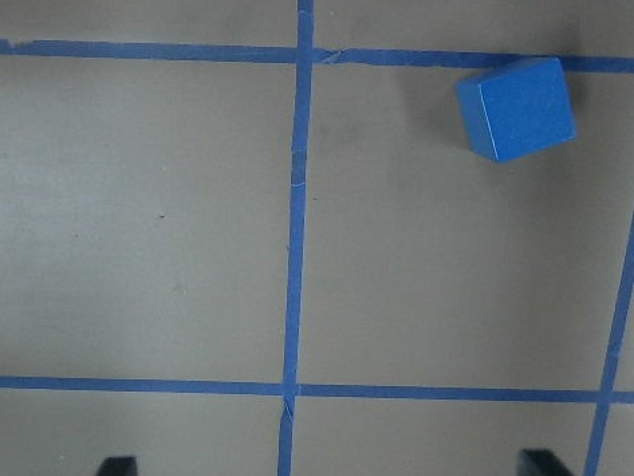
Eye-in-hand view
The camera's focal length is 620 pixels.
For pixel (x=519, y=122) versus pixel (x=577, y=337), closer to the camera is pixel (x=519, y=122).
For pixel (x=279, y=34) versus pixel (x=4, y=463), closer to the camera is pixel (x=279, y=34).
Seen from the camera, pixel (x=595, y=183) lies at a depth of 17.3 inches.
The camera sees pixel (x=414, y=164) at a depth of 16.9 inches.
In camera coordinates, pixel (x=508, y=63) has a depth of 16.2 inches.
